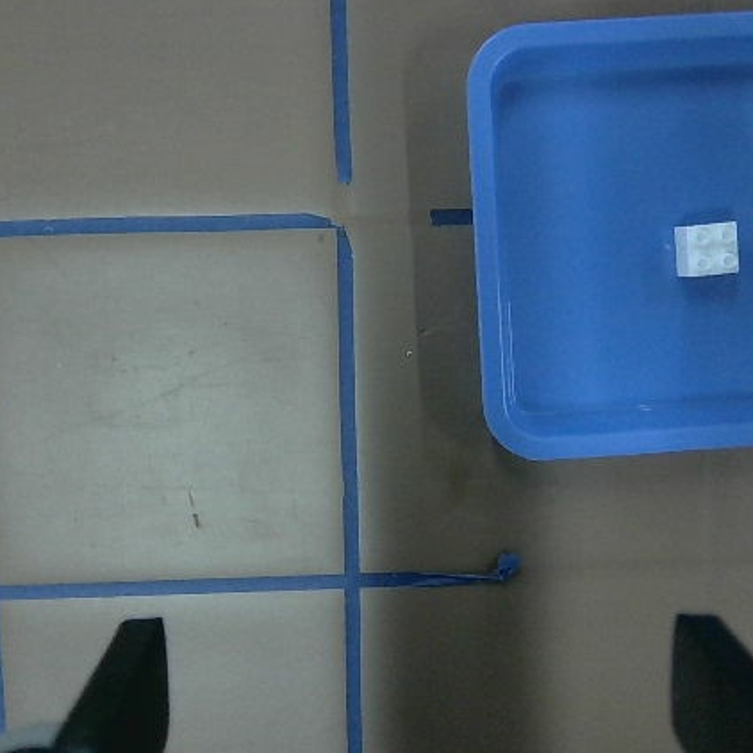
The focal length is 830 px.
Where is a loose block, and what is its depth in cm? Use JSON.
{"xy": [707, 248], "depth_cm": 51.6}
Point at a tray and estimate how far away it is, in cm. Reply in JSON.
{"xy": [677, 379], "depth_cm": 54.4}
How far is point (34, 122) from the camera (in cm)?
52.2
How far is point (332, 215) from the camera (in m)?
0.53
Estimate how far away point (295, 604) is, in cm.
55.2
